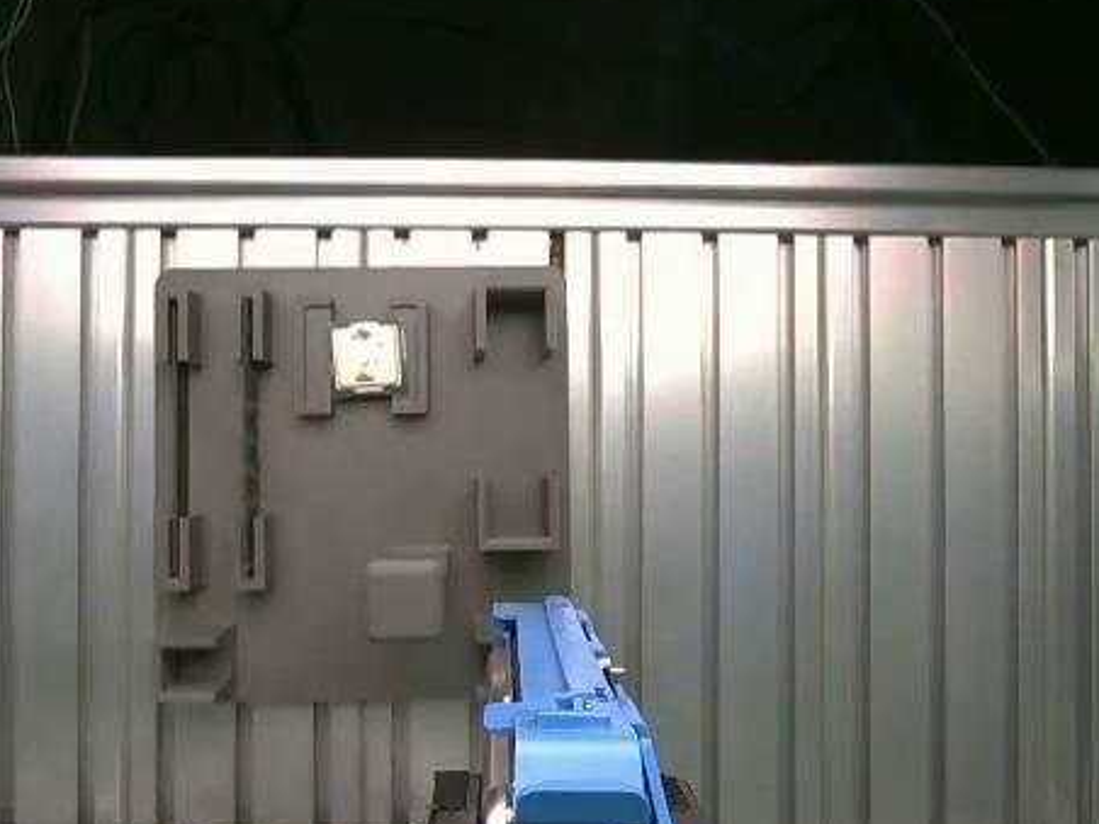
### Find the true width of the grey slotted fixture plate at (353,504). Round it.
Approx. 20 centimeters

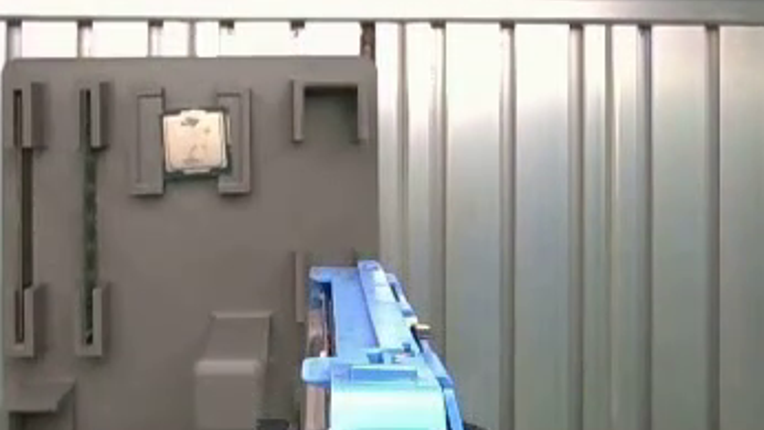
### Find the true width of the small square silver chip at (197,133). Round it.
Approx. 3 centimeters

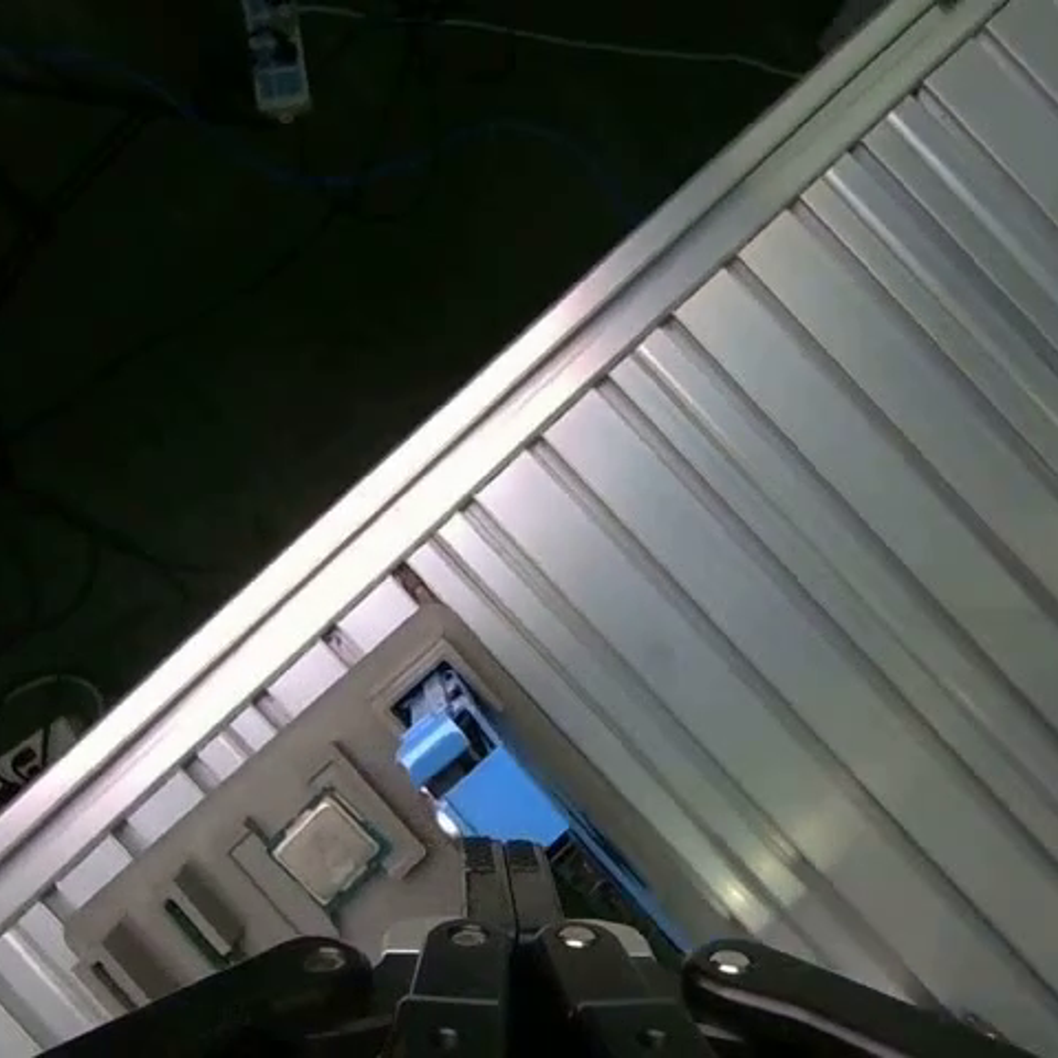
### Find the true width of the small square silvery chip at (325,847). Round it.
Approx. 4 centimeters

